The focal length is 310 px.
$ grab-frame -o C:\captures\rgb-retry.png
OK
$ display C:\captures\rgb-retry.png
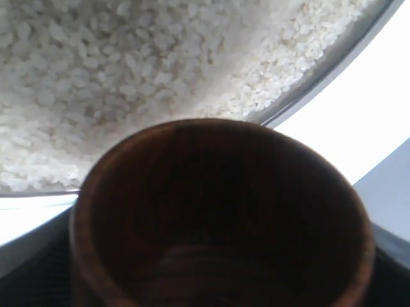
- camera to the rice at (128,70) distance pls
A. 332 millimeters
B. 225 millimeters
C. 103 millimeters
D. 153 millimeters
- C
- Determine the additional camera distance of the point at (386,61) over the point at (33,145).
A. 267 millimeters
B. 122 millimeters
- B
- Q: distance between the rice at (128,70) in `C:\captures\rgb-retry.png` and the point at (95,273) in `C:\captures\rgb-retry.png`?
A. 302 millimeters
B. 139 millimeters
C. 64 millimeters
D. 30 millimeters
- C
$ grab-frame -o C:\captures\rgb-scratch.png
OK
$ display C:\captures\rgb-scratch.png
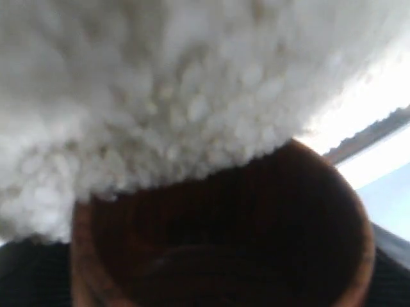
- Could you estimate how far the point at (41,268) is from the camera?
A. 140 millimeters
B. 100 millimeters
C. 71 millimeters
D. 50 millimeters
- C
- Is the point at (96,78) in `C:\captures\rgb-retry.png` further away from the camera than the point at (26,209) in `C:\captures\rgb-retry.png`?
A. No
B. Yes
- A
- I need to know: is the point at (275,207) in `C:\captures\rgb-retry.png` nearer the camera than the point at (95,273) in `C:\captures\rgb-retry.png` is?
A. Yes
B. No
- B
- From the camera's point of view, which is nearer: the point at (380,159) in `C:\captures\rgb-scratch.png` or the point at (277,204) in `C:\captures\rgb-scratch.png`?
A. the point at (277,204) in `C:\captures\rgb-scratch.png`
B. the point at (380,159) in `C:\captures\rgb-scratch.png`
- A
